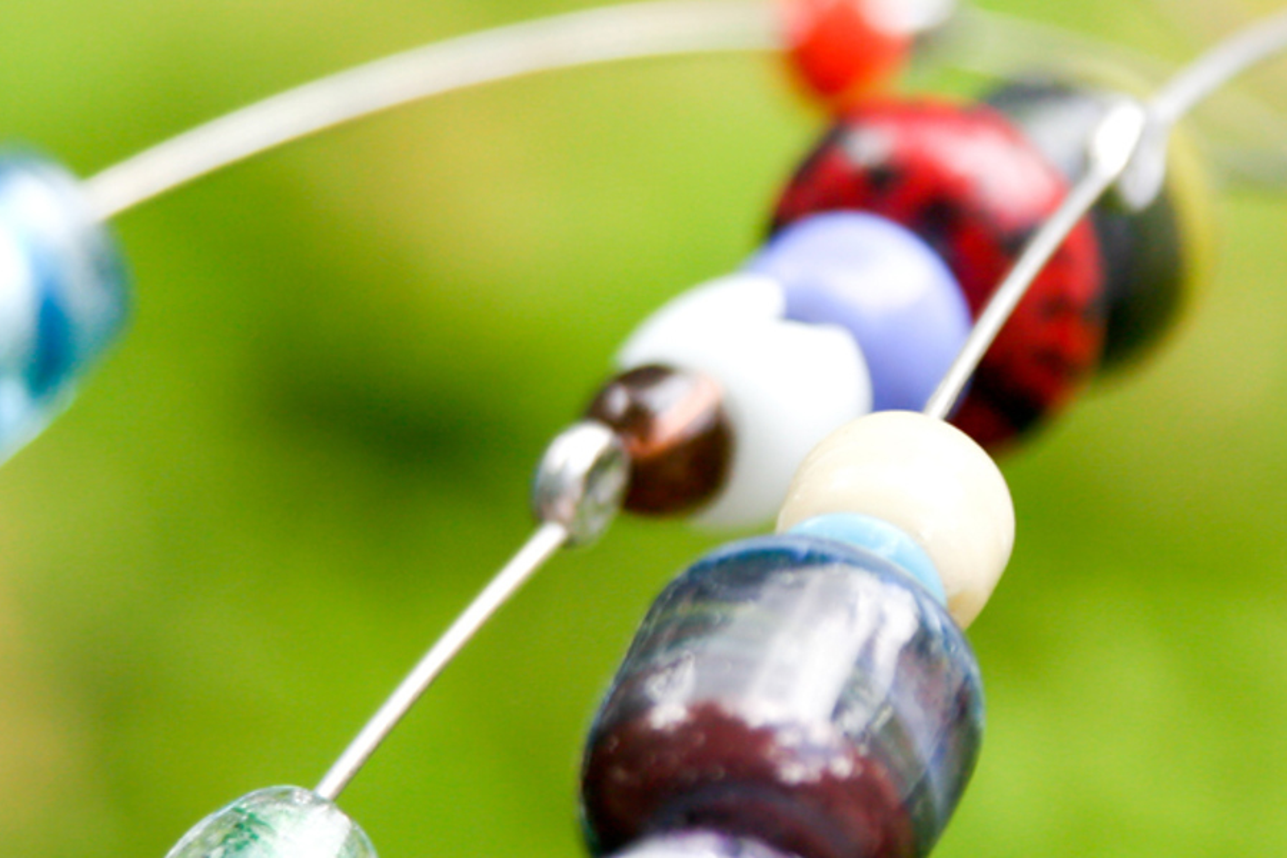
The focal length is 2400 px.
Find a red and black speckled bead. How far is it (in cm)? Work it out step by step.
Position in the image: (974, 238)
Endpoints: (867, 103), (1081, 386)
Span in pixels = √((1081 - 867)² + (386 - 103)²) = 355 px
True span ≈ 1.6 cm
Distance from the camera = focal length · true span / span in pixels = 2400 · 1.6 / 355 = 10.8 cm
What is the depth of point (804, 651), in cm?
7.3
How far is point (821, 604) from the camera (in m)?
0.074
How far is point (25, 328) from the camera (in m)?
0.099
